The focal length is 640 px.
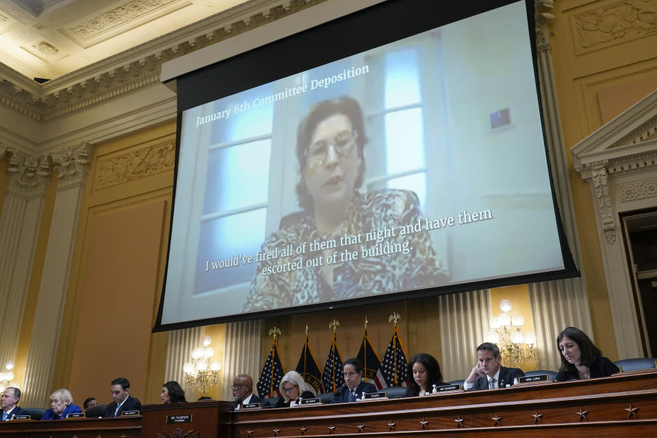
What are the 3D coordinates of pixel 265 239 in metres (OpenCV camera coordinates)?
(-0.71, 0.23, 7.14)

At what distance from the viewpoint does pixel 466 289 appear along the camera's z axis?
5.71 m

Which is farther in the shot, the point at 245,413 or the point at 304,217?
the point at 304,217

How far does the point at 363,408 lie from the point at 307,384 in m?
2.64

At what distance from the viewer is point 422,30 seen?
6953 millimetres

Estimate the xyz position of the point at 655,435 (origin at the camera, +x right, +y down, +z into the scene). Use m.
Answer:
(1.51, 1.00, 2.94)

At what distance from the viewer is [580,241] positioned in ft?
19.7

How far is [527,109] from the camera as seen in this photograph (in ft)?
19.8

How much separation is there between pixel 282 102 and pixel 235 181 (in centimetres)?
110

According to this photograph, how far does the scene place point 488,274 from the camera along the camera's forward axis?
5672mm

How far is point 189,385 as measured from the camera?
7.52 meters

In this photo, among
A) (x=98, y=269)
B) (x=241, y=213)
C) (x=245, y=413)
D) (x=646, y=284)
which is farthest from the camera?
(x=98, y=269)

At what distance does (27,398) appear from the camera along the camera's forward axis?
882cm

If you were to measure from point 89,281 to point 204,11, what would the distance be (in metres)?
4.34

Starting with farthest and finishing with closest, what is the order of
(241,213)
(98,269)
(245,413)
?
(98,269) → (241,213) → (245,413)

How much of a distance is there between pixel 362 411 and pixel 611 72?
448 centimetres

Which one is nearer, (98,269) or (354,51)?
(354,51)

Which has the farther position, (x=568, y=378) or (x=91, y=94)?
(x=91, y=94)

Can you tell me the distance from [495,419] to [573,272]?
217 cm

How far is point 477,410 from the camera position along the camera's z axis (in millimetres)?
3574

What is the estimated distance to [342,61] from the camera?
739 centimetres

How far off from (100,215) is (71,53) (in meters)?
2.95

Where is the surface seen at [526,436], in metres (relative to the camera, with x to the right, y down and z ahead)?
(1.04, 1.14, 3.36)
